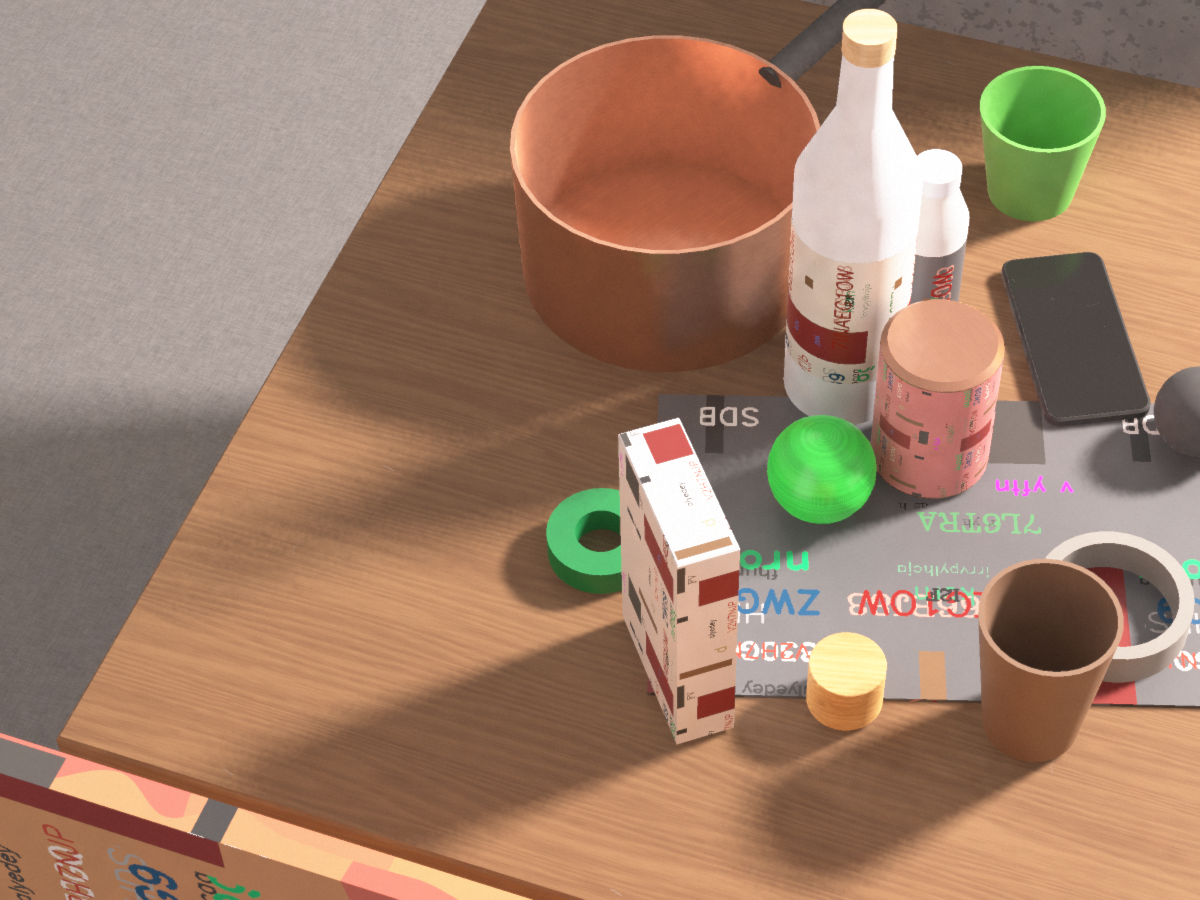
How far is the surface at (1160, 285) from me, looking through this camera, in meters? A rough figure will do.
1.7 m
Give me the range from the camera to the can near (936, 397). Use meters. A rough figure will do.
1.5 m
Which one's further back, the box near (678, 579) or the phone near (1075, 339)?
the phone
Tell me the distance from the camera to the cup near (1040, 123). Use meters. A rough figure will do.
1.8 m
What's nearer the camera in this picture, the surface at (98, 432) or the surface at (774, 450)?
the surface at (774, 450)
